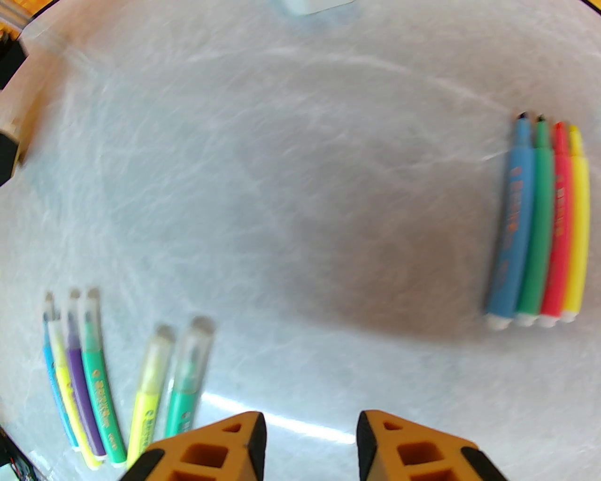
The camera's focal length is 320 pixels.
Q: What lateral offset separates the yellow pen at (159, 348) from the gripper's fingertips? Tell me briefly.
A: Just about 8.8 cm left.
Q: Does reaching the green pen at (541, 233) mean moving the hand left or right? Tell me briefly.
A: From what I can see, right.
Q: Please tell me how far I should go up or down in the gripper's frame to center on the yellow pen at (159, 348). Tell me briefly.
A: Move 3.9 cm down.
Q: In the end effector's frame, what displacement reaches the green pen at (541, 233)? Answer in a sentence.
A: The gripper should go 11.9 cm right, 3.9 cm up and 5.9 cm forward.
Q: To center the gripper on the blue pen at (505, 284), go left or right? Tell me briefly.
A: I'm going with right.
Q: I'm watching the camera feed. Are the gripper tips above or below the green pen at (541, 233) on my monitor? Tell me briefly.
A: In the picture, the gripper tips are below the green pen at (541, 233).
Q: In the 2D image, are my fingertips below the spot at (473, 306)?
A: Yes.
